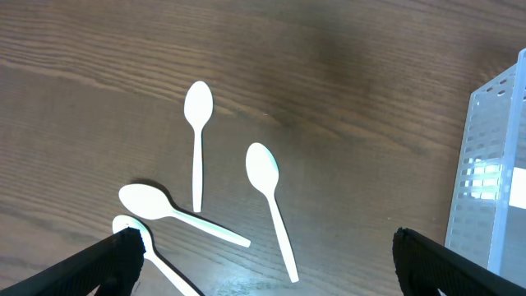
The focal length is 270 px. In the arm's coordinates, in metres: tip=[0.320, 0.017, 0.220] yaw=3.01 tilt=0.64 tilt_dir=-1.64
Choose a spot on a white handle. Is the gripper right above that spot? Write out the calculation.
White handle: pixel (209, 227)
Going straight down, the gripper lands at: (273, 211)
Offset right in the image ≈ -0.077 m
Offset up in the image ≈ -0.018 m
Image right, in the arm's axes = (cos(yaw), sin(yaw)) = (cos(3.01), sin(3.01)) = (-0.991, 0.131)
Image up, in the arm's axes = (-sin(yaw), cos(yaw)) = (-0.131, -0.991)
Move = offset right · image right + offset up · image up = -0.077 · (-0.991, 0.131) + (-0.018) · (-0.131, -0.991) = (0.079, 0.008) m
Target = tip + move = (0.320, 0.017) + (0.079, 0.008) = (0.399, 0.025) m
Distance to move = √(0.079² + 0.008²) = 0.079 m
Lined up (within 0.02 m)? 0.079 ≥ 0.02, so no
